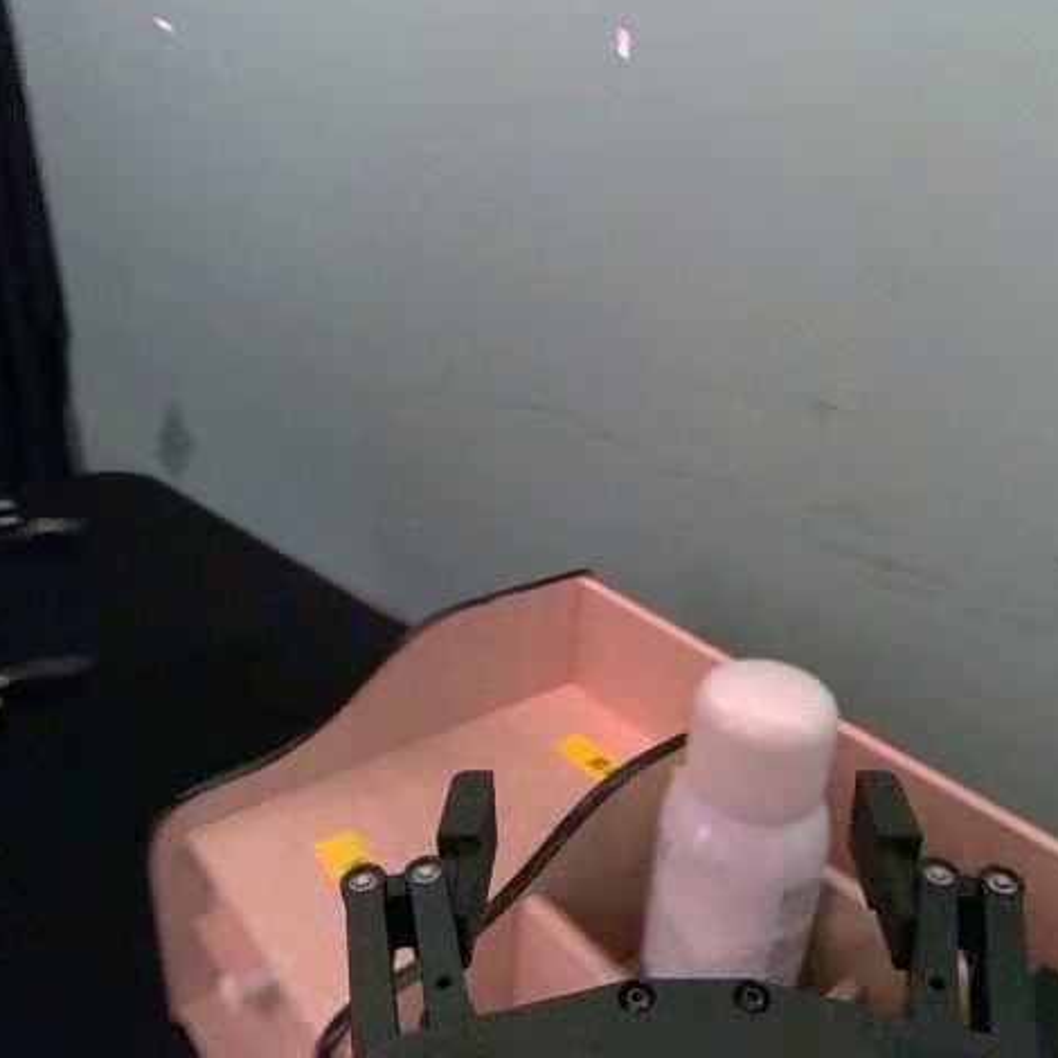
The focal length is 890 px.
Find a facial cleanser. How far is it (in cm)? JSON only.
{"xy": [741, 818], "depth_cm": 21.0}
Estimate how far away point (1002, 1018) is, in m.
0.114
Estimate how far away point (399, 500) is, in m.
0.594
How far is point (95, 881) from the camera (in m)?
0.382
